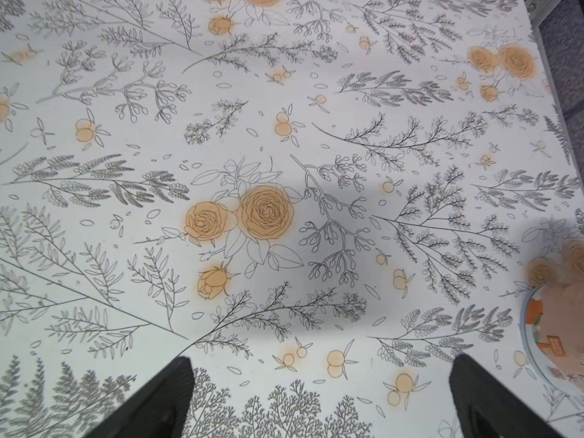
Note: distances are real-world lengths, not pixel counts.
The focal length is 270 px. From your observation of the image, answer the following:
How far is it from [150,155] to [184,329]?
11.5cm

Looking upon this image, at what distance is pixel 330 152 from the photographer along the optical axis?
0.21 m

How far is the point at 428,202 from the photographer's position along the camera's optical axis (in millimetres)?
203

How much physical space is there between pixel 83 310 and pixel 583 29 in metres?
0.54

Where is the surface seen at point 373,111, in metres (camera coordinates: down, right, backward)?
(-0.087, 0.072, -0.223)

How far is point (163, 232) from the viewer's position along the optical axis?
187 mm

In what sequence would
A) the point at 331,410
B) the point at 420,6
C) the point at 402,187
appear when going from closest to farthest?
the point at 331,410
the point at 402,187
the point at 420,6

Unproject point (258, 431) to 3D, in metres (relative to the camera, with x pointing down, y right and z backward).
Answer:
(0.116, -0.019, -0.158)

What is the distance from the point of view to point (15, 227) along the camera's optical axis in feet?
0.60

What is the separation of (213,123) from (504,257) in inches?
9.74

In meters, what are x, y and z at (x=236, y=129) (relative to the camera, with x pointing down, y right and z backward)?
(-0.065, -0.041, -0.211)

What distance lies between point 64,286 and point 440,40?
35.9 centimetres

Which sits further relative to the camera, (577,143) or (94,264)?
(577,143)

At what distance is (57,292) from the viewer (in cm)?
17.5

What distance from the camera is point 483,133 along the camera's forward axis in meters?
0.22

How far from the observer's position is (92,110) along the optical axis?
20.8cm

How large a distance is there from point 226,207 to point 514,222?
229mm

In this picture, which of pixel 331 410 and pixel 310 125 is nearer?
pixel 331 410

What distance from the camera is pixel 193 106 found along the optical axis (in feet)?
0.70

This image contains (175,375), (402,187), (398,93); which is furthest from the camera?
(398,93)

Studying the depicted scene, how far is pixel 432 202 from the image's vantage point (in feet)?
0.67

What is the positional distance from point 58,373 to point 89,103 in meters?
0.17

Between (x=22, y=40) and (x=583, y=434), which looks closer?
(x=583, y=434)
